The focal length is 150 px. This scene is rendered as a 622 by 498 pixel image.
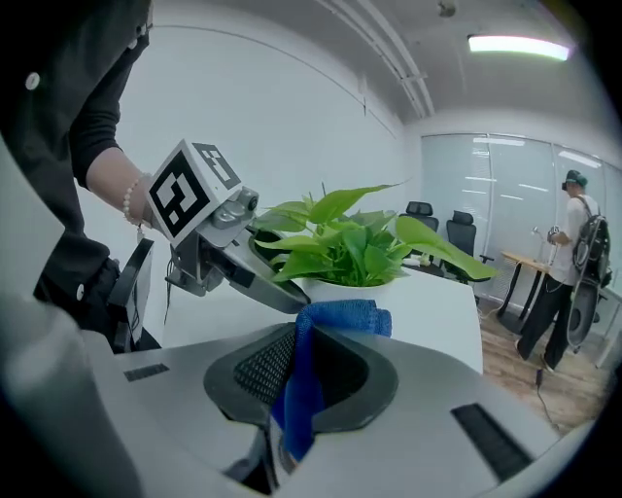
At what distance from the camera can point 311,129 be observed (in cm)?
85.7

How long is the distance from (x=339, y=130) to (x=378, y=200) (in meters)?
0.88

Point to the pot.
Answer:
(368,290)

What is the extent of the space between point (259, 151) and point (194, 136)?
1.117 ft

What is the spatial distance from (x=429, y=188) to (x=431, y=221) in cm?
75.8

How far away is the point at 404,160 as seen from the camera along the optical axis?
1926 mm

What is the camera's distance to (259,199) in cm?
75.5

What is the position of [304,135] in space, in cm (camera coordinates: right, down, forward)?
(-3.1, -75.6, 83.8)

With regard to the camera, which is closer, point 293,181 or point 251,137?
point 251,137

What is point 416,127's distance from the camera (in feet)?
5.50

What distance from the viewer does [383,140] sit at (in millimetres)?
1442

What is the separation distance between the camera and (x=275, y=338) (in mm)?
83

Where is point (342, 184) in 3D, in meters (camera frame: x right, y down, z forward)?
(0.274, -0.537, 1.141)

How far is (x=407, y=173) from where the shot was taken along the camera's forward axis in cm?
197.8

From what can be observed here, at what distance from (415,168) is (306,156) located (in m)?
2.09

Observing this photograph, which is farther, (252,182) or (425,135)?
(425,135)

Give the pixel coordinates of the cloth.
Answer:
(340,316)

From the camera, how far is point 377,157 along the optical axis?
1407 mm

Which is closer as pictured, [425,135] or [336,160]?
[336,160]
